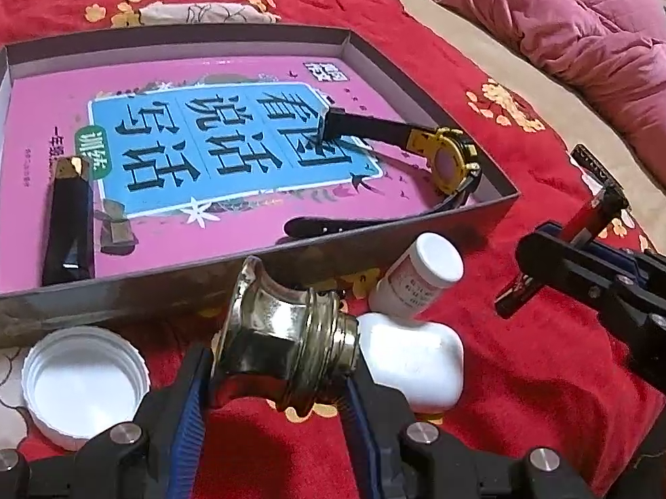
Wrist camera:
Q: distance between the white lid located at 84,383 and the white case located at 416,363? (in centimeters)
14.0 cm
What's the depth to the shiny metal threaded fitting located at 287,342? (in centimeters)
9.5 cm
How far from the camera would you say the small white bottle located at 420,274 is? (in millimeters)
173 mm
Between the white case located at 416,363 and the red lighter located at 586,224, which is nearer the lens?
the red lighter
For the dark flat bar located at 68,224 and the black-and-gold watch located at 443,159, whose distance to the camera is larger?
the black-and-gold watch
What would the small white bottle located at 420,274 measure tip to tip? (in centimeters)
4.6 cm
